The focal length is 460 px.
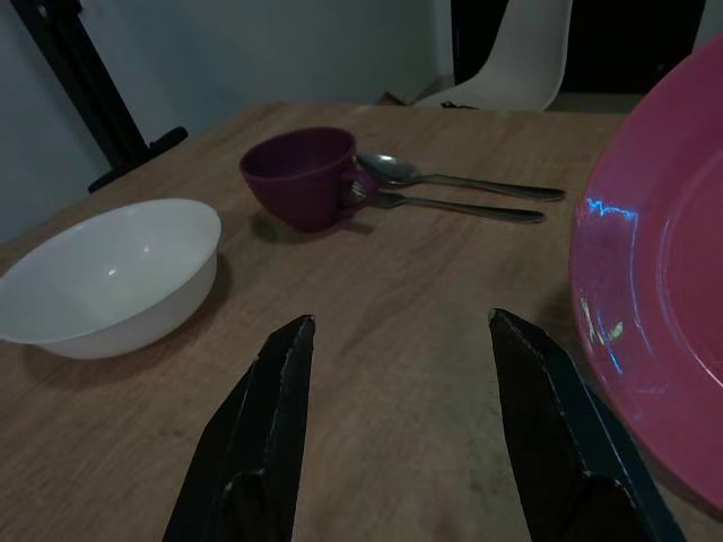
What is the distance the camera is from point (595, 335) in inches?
7.37

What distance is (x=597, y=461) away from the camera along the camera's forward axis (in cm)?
6.5

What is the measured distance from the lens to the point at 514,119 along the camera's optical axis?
1.616 feet

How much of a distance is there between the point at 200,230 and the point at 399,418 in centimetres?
21.4

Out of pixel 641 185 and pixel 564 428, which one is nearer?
pixel 564 428

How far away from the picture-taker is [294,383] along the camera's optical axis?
0.286ft

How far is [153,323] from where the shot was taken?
282mm

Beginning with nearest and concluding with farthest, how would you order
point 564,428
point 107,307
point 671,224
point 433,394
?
point 564,428, point 671,224, point 433,394, point 107,307

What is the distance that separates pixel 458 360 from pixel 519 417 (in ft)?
0.556

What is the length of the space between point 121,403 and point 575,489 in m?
0.279

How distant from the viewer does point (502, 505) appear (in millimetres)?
192

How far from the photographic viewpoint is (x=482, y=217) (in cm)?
36.1

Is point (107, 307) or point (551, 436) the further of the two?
point (107, 307)

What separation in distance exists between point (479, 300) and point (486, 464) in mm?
107

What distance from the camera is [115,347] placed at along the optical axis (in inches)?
11.06

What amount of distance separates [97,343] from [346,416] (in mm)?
158

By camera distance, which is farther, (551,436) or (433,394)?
(433,394)

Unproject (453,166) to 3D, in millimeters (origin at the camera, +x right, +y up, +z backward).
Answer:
(83, 94, -435)

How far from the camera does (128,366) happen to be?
29.9 cm

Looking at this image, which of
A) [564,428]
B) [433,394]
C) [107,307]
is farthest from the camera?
[107,307]

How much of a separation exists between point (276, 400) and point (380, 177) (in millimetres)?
363

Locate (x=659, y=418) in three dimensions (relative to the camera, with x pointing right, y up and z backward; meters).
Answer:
(0.114, -0.059, -0.176)

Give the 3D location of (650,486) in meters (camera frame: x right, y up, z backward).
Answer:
(0.039, -0.030, -0.062)
